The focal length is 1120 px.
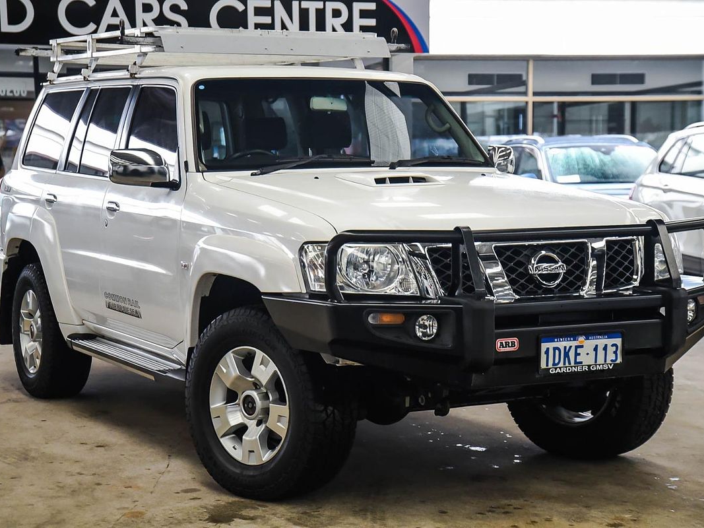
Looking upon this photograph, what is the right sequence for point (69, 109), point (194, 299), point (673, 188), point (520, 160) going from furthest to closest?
point (520, 160) > point (673, 188) > point (69, 109) > point (194, 299)

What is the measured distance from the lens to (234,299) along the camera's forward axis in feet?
16.1

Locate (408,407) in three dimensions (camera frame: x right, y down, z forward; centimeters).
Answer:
(23, 57, 446)

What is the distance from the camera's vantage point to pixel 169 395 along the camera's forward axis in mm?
6778

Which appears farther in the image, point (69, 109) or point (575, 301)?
point (69, 109)

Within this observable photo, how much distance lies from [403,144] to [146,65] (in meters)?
1.55

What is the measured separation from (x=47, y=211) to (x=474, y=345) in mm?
3163

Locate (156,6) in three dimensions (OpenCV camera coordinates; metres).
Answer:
(-1.89, -2.48, 10.82)

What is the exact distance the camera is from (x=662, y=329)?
4.28 metres

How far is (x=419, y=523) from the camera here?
4.33m

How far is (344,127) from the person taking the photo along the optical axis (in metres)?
5.43

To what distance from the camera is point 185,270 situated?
4853 millimetres

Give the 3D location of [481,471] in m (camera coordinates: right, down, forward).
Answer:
(0.59, 0.94, 5.08)

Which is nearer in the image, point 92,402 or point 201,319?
point 201,319

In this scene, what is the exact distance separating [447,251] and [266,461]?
1.14 m

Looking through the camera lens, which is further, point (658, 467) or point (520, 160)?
point (520, 160)

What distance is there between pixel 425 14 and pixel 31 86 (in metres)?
4.17

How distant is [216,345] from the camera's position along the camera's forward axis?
4578 mm

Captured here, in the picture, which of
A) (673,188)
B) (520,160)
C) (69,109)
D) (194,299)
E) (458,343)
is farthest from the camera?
(520,160)

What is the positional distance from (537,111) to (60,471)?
13.6 meters

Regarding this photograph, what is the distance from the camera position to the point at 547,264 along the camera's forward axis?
13.8ft

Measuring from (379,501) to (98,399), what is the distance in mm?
2619

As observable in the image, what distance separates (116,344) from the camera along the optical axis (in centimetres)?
574
